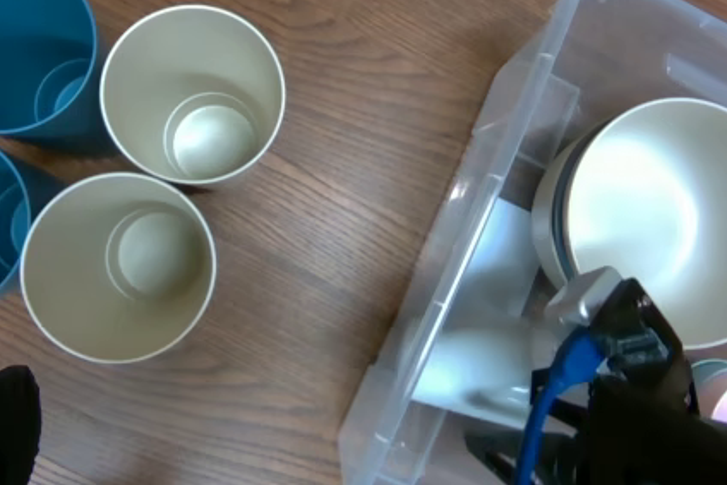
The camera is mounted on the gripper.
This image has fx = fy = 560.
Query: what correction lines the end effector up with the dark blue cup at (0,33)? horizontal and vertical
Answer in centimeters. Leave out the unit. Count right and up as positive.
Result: -18.9, +1.6
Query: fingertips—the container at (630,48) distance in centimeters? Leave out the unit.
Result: 39.5
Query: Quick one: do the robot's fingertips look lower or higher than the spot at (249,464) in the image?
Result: higher
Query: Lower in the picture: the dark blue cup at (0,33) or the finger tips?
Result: the finger tips
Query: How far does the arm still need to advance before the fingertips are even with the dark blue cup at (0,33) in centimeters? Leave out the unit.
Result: 26.8
